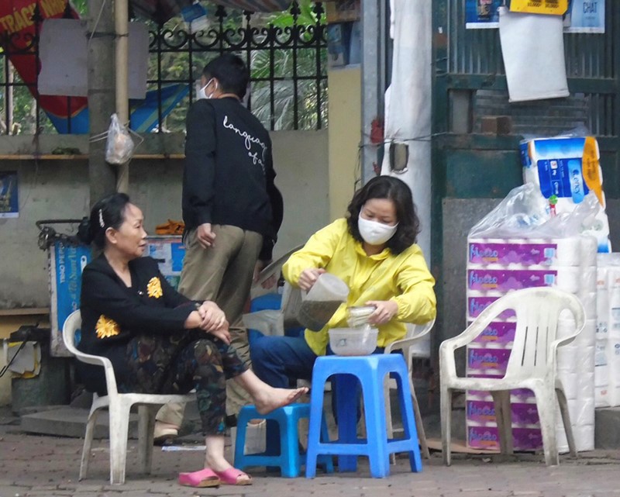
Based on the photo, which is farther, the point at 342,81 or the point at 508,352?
the point at 342,81

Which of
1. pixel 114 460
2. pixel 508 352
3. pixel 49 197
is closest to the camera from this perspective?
pixel 114 460

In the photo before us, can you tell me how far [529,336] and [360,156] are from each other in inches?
96.7

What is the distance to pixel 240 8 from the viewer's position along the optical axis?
1678 cm

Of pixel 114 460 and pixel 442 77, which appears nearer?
pixel 114 460

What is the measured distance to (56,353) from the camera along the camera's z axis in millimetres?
15391

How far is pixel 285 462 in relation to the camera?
34.4 ft

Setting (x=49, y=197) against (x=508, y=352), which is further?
(x=49, y=197)

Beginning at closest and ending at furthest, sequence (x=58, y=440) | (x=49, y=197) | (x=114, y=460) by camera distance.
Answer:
(x=114, y=460), (x=58, y=440), (x=49, y=197)

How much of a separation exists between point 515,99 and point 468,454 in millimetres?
2042

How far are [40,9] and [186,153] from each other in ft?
14.6

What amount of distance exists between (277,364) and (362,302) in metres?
0.46

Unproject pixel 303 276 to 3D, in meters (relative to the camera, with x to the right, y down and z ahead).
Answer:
(-0.03, 0.11, 10.48)

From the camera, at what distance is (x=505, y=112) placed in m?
13.4

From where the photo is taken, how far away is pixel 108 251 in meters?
10.6

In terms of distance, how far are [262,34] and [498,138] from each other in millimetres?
3959

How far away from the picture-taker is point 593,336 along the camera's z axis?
1202cm

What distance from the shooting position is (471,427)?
12.3 meters

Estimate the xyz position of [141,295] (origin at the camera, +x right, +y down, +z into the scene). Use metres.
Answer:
(-0.69, 0.19, 10.51)

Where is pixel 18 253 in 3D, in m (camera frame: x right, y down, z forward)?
(-1.98, 0.03, 17.28)

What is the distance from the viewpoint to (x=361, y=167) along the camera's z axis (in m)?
13.9

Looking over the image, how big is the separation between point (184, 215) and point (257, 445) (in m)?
1.99

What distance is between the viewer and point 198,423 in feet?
46.6
